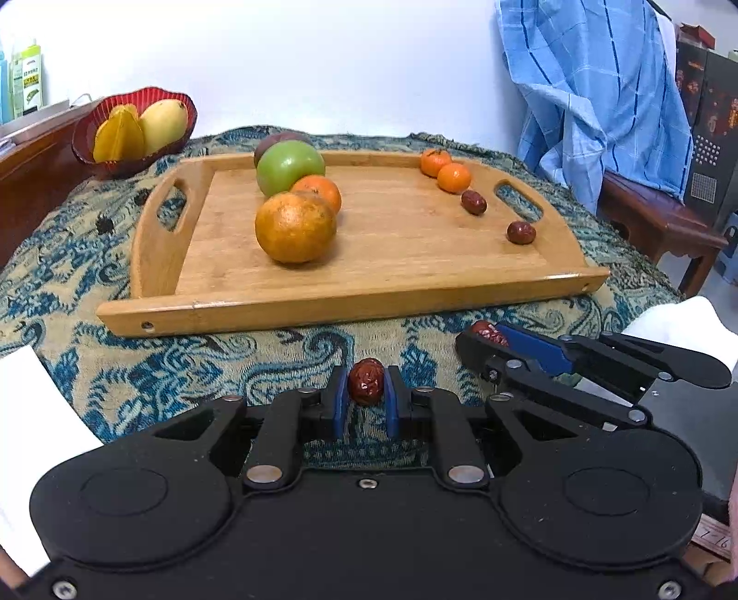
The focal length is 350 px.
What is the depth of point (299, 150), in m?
0.266
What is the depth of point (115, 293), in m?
0.197
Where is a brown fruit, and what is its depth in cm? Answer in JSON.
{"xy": [293, 225], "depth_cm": 19.7}
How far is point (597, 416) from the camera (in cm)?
10.1
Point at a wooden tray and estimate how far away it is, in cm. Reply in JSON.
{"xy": [408, 250], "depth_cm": 26.0}
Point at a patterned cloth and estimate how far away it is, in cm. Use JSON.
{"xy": [124, 386], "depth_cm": 15.1}
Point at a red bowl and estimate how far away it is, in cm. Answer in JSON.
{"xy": [101, 111], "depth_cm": 39.6}
